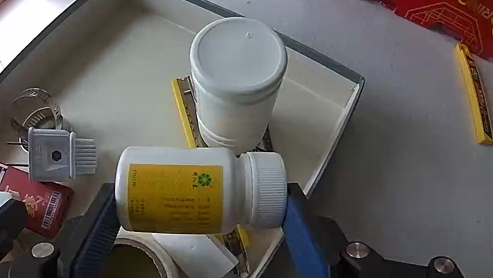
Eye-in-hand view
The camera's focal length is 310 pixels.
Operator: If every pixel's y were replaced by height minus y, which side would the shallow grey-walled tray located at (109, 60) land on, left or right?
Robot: Left.
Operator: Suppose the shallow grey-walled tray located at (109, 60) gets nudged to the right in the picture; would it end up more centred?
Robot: Yes.
